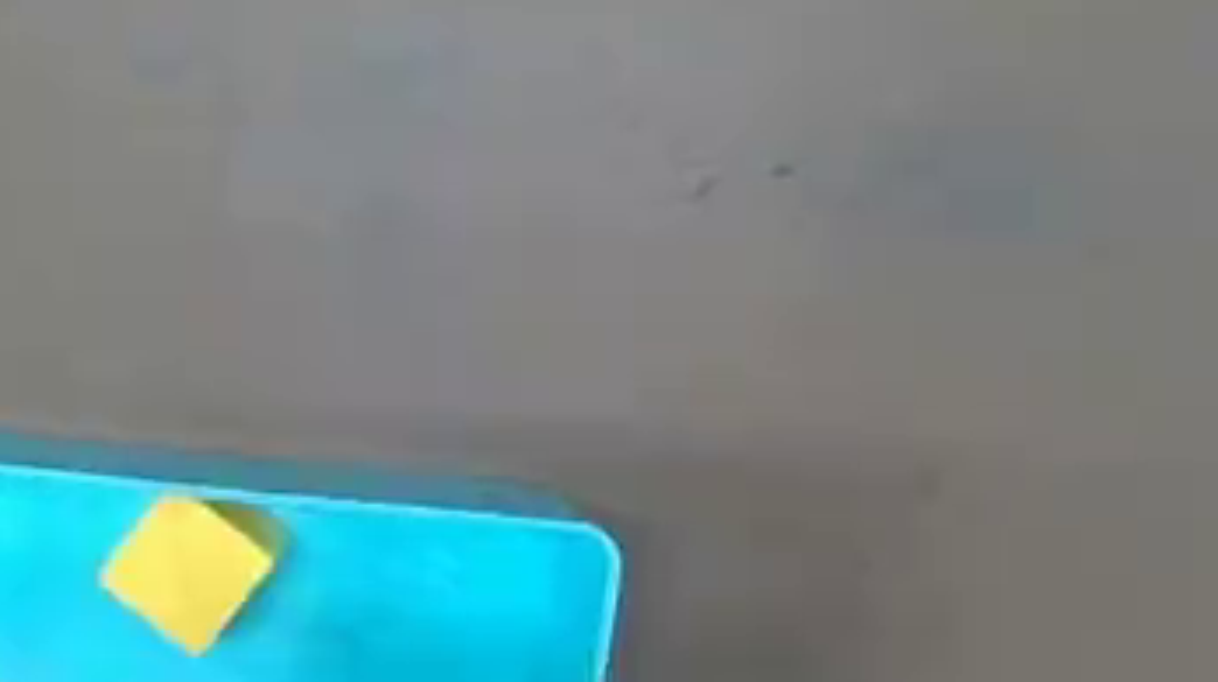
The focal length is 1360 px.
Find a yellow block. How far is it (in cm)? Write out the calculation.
Location: (190, 571)
Endpoints: (144, 517), (250, 602)
Size in the image = sqrt((250 - 144)**2 + (602 - 517)**2) = 136 px
True size ~ 5.0 cm
Distance = focal length * true size / size in the image = 1360 * 5.0 / 136 = 50.0 cm
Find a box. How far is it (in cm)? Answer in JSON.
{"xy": [446, 673], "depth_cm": 55.5}
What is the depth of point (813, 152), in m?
0.51
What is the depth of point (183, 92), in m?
0.52
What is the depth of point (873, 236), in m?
0.52
